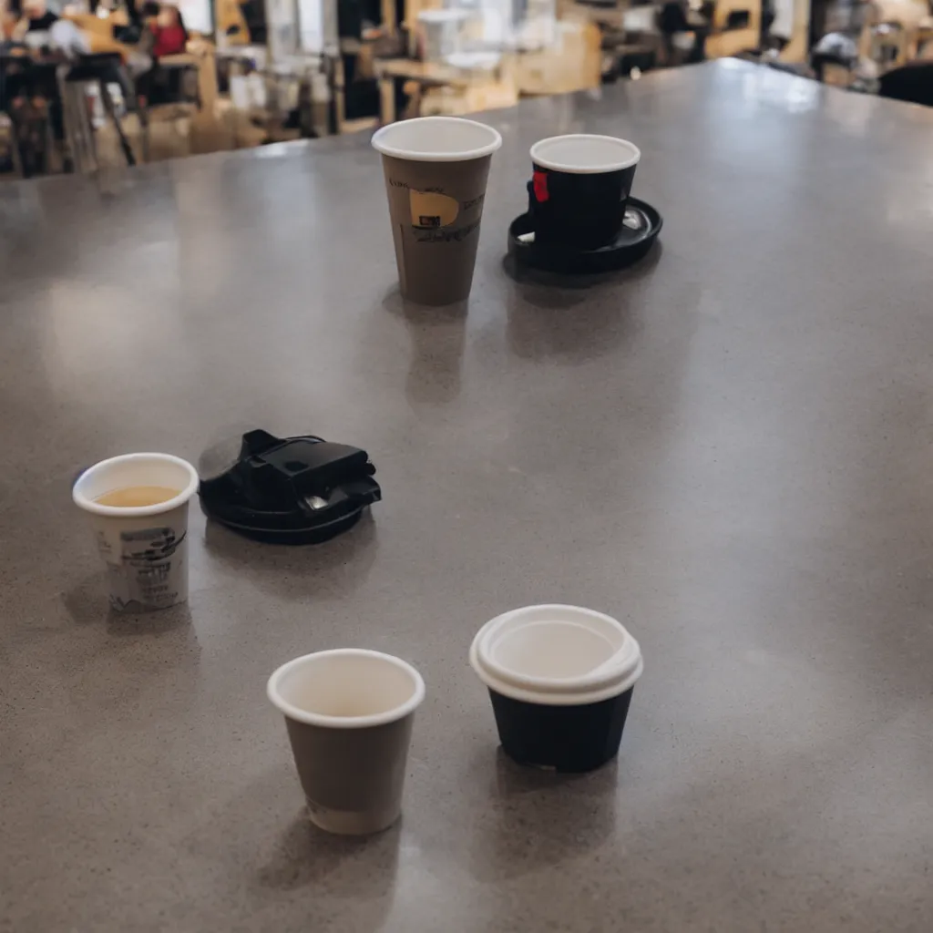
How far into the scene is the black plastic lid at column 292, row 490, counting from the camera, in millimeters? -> 1122mm.
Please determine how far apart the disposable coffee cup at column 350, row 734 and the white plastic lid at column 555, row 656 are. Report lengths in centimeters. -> 13.3cm or so.
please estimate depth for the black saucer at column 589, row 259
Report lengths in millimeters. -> Somewhere near 1486mm.
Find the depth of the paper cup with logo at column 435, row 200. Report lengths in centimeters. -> Close to 135.6cm.
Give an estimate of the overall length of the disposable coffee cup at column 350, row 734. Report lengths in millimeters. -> Best guess, 91mm.
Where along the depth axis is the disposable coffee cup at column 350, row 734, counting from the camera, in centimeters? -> Roughly 88.6cm from the viewpoint.
